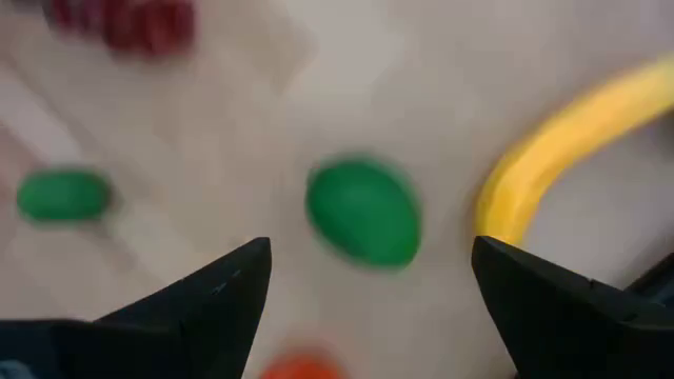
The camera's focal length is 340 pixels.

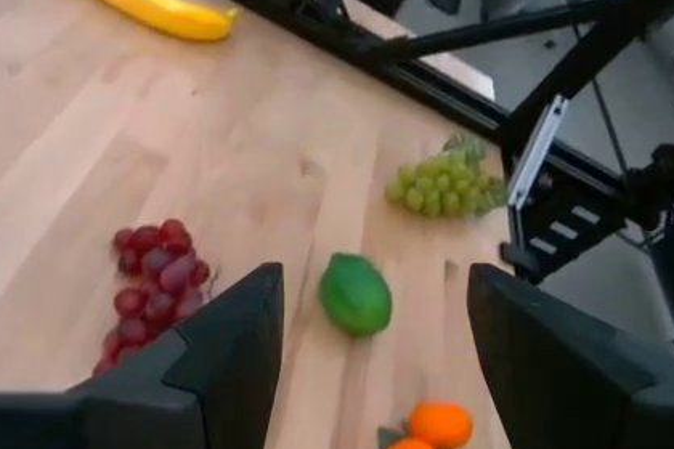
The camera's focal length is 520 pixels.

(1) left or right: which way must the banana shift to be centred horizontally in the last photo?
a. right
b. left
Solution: a
